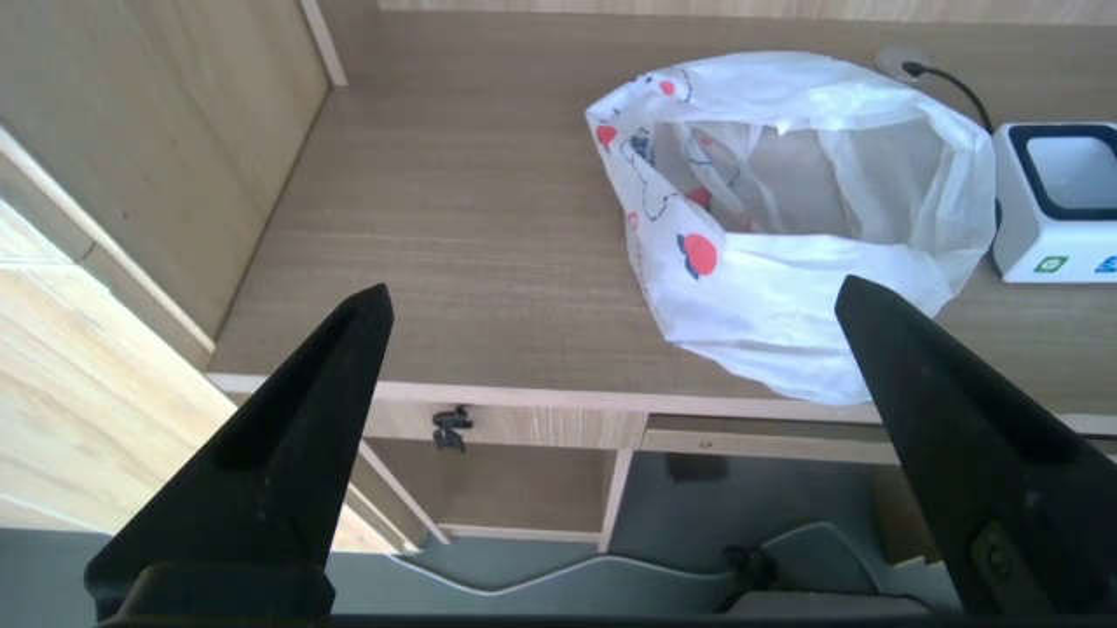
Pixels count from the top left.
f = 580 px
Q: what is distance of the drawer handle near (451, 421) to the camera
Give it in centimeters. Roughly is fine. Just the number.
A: 43
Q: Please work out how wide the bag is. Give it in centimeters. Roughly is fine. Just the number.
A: 29
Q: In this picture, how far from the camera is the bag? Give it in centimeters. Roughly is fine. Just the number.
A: 50
